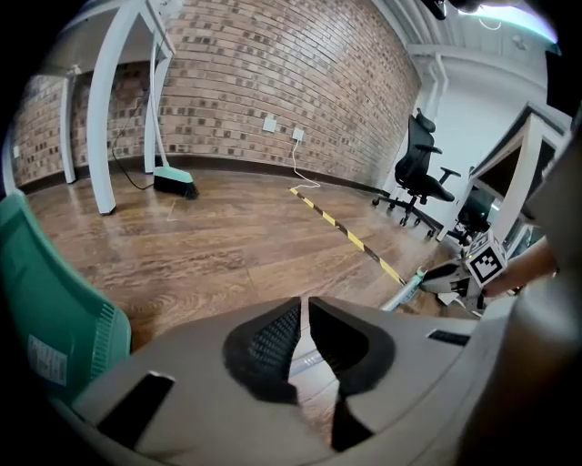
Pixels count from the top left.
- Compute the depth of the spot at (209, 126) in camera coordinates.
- 0.638 m
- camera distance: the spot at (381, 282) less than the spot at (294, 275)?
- no
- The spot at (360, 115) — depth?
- 1.089 m
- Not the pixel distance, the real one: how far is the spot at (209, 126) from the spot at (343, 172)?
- 1.323 m
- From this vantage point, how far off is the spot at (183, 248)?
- 0.259 m
